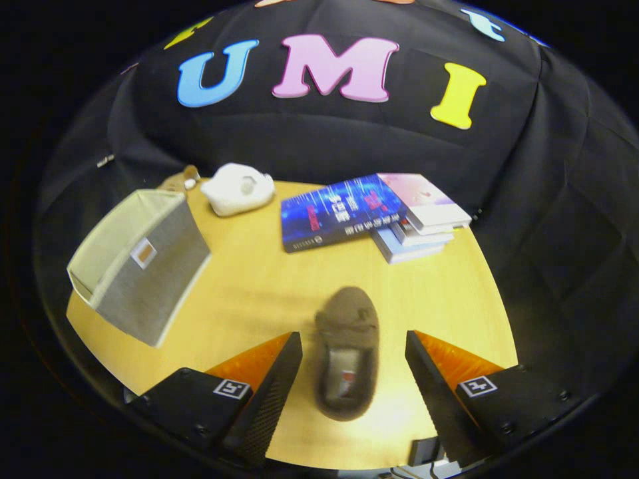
<question>How far into the scene is point (292,110), counting from the camera? Round it.</question>
<answer>~57 centimeters</answer>
<question>Where along the depth axis is point (212,253), counting from the camera? Round it.</question>
<answer>~45 centimeters</answer>
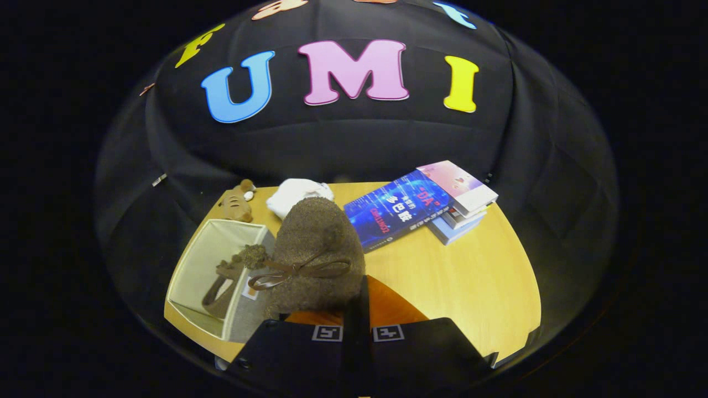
<question>How far into the scene is point (334,307), counting from the camera? Round it.</question>
<answer>~10 centimeters</answer>
<question>Where along the depth axis is point (328,166), counting from the camera? Round it.</question>
<answer>~70 centimeters</answer>
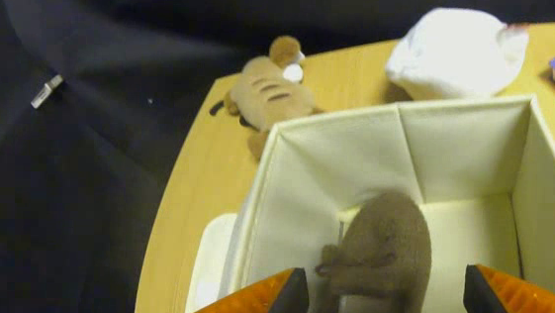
<question>How far into the scene is point (203,157), counting from the camera? Round it.</question>
<answer>~58 centimeters</answer>
<question>Where along the depth axis is point (450,160), counting from the camera? Round it.</question>
<answer>~23 centimeters</answer>
